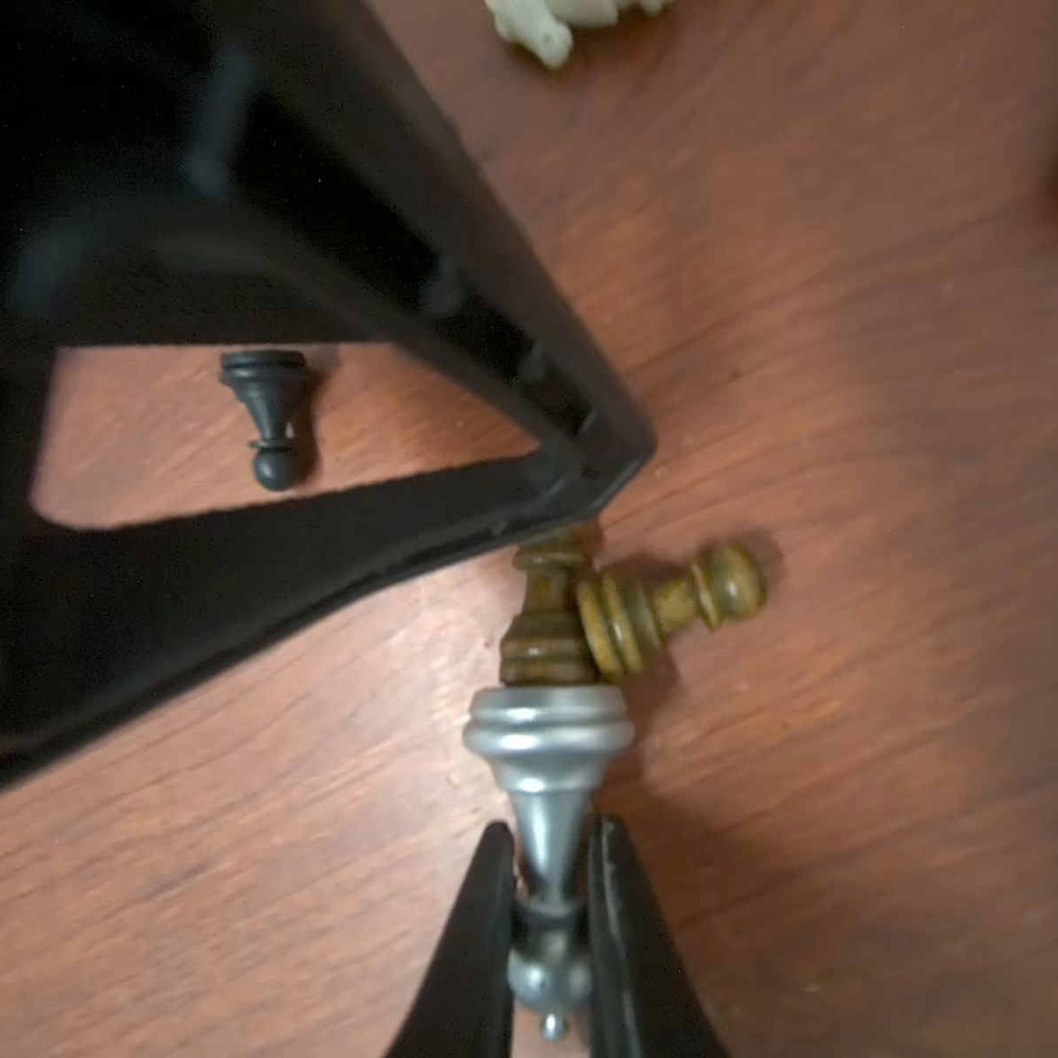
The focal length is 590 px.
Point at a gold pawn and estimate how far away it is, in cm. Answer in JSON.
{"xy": [630, 614], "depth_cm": 8.9}
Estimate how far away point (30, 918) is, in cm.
12.4
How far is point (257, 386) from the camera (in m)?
0.106
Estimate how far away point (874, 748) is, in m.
0.088
